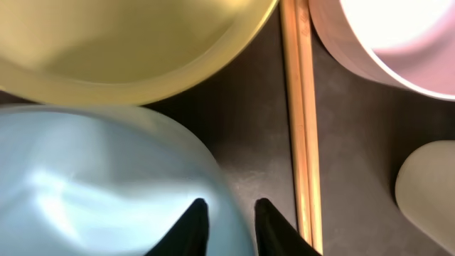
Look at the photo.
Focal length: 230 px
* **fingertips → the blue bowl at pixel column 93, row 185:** 7.4 centimeters
